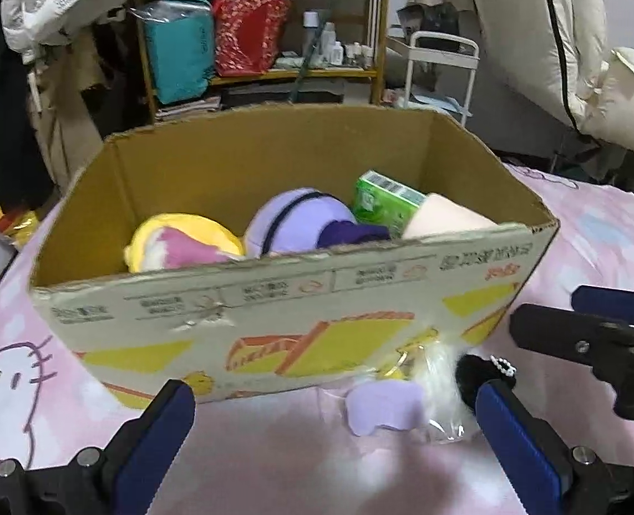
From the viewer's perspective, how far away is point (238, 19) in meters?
0.750

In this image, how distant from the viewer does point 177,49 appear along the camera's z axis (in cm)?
73.4

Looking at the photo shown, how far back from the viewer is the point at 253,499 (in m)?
0.143

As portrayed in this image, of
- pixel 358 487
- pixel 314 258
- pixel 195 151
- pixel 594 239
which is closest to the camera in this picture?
pixel 314 258

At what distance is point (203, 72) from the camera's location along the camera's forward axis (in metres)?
0.826

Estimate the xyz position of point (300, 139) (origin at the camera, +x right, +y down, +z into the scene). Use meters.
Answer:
(-0.012, -0.084, 0.234)

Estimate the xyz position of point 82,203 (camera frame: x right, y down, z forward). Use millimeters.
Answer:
(-128, -32, 153)

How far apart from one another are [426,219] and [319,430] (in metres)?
0.132

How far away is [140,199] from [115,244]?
4.6cm

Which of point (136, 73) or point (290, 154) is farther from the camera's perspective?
point (136, 73)

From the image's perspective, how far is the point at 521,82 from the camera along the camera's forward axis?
0.731 m

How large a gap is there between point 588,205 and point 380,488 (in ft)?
1.562

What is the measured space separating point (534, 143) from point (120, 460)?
1.735 meters

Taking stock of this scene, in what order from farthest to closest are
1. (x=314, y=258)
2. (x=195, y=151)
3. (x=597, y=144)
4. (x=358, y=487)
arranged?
(x=597, y=144), (x=195, y=151), (x=358, y=487), (x=314, y=258)

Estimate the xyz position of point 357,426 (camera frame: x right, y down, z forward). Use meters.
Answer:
(0.021, 0.089, 0.165)

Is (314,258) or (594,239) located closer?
(314,258)

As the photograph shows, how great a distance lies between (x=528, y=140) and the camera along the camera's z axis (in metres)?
1.297

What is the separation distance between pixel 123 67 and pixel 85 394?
111.4cm

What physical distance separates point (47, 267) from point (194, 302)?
73 mm

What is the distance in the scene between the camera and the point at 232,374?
6.31 inches

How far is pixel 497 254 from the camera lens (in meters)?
0.141

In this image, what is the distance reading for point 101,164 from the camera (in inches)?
7.06

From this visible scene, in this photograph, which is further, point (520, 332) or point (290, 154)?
point (290, 154)
